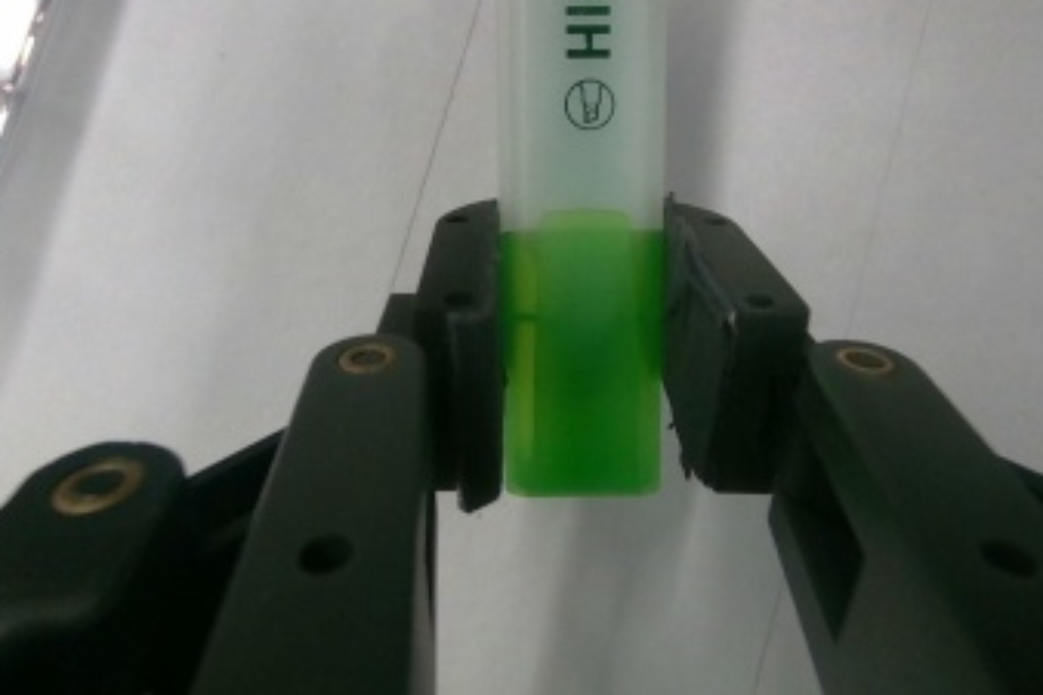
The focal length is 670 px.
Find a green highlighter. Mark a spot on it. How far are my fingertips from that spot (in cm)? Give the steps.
Where the fingertips would meet: pixel (563, 295), depth: about 10.8 cm
Green highlighter: pixel (581, 97), depth: about 8.6 cm
Forward = object depth - fingertip depth = 8.6 - 10.8 = -2.2 cm
Right of the fingertips: about 0.1 cm
Down from the fingertips: about -2.5 cm
Straight-line distance = sqrt(forward^2 + right^2 + down^2) = sqrt((-2.2)^2 + 0.1^2 + (-2.5)^2) = 3.3 cm
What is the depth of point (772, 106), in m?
0.135
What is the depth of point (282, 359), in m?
0.150
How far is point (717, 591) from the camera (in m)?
0.130
